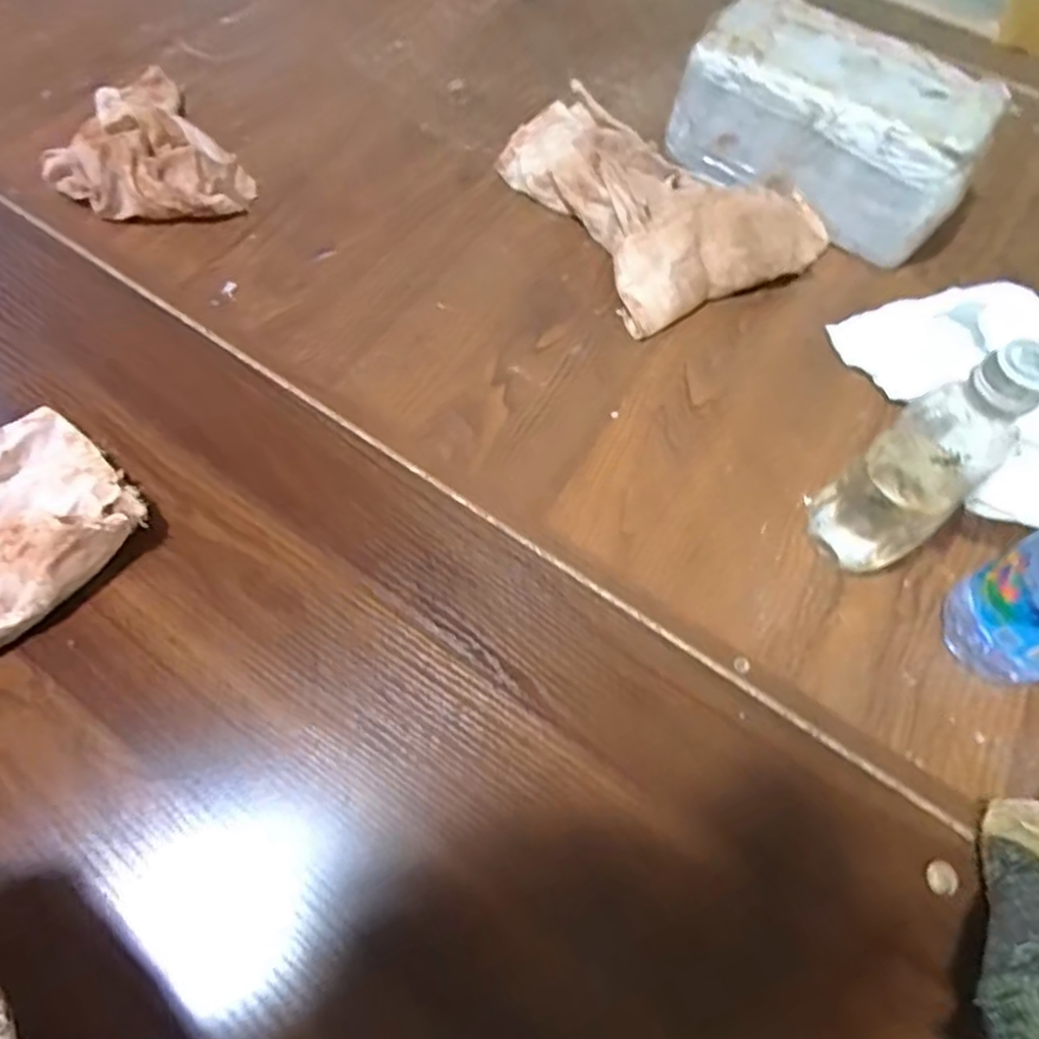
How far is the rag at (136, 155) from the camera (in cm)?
52.9
